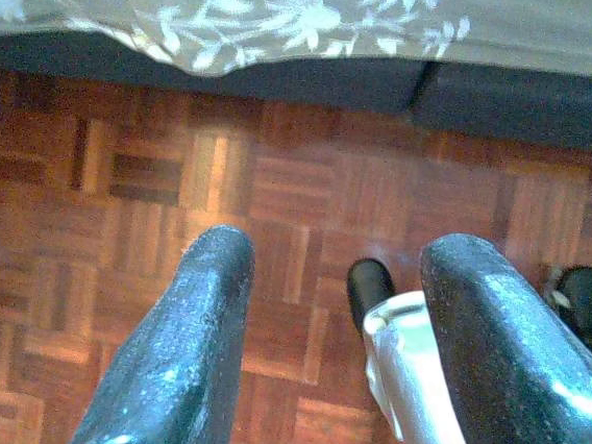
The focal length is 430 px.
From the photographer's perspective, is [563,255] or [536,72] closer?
[536,72]

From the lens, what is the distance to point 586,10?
1.038 feet

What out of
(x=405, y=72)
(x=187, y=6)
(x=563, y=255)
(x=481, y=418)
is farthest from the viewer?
(x=563, y=255)

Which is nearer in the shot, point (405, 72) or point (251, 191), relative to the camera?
point (405, 72)

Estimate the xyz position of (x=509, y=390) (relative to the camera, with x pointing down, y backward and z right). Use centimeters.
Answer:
(2.5, -6.1, 3.1)

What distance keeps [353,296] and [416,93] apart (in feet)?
1.014

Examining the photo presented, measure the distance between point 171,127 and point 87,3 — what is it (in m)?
0.339

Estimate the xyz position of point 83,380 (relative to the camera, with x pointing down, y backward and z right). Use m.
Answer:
(0.279, -0.739, -0.371)

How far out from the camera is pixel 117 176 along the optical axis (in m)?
0.740

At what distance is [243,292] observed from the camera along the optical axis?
0.082m

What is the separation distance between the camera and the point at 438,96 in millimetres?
478

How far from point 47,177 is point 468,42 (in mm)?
712

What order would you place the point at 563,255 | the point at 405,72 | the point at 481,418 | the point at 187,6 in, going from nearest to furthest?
the point at 481,418
the point at 187,6
the point at 405,72
the point at 563,255

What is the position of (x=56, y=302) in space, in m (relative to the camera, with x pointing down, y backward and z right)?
(0.143, -0.749, -0.422)

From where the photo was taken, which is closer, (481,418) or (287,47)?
(481,418)

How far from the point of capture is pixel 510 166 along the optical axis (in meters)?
0.654

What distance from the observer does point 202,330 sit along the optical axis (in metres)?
0.062

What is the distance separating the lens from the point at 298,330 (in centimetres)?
69.5

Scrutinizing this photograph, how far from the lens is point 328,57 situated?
43.9 centimetres

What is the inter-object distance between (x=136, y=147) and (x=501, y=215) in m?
0.618

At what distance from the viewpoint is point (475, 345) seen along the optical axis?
0.071m

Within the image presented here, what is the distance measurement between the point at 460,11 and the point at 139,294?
63.2cm

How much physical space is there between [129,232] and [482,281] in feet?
2.401
